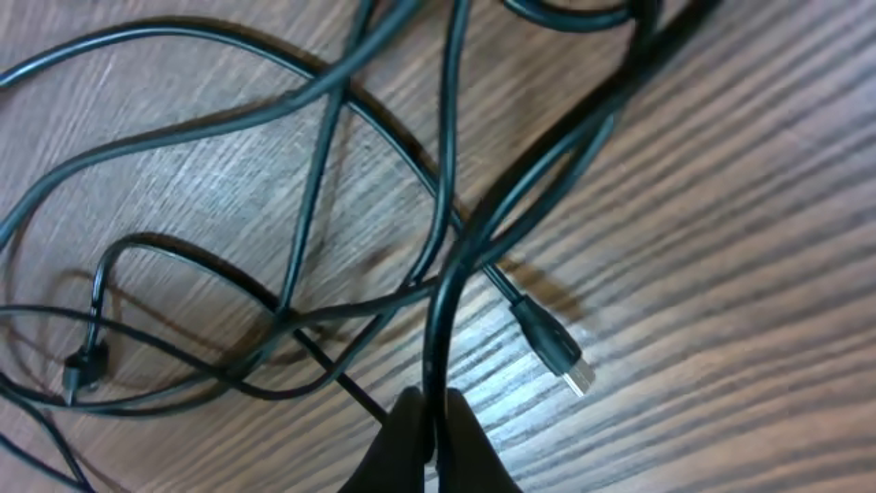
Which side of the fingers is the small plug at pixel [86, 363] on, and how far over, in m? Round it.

Left 0.14 m

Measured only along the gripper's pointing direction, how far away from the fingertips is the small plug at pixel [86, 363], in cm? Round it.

Roughly 7 cm

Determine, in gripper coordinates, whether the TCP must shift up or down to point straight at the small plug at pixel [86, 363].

Down

